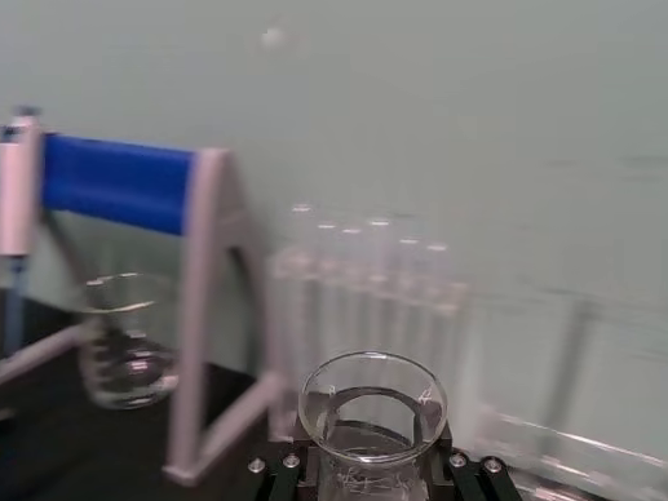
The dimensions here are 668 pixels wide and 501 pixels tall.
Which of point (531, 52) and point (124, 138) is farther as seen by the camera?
point (124, 138)

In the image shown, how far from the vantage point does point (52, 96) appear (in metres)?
0.60

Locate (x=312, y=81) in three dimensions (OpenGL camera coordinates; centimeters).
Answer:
(-1.8, 14.3, -43.5)

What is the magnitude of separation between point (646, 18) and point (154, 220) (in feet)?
1.25

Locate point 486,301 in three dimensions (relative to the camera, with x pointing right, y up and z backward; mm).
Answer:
(126, -42, -417)

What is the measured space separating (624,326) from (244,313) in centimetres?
36.7

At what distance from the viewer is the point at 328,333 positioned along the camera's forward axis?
508 millimetres

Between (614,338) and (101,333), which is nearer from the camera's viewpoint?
(614,338)

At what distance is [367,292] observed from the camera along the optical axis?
393mm

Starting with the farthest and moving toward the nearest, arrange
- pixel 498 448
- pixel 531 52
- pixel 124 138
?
pixel 124 138
pixel 498 448
pixel 531 52

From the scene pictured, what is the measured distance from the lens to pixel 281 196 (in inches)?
19.26

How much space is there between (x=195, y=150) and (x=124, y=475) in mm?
311

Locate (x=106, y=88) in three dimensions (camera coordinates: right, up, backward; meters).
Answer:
(-0.245, 0.175, -0.555)

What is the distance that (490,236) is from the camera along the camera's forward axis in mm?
400

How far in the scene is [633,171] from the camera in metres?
0.34

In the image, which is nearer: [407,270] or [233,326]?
[407,270]

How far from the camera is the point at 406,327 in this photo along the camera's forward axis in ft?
1.39

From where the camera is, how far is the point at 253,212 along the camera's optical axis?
51.0 cm

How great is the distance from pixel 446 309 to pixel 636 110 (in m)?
0.18

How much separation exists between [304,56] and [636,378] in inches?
14.55

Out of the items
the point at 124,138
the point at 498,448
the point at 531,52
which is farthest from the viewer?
the point at 124,138

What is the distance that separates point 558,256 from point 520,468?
0.19 m

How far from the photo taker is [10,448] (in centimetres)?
46.4
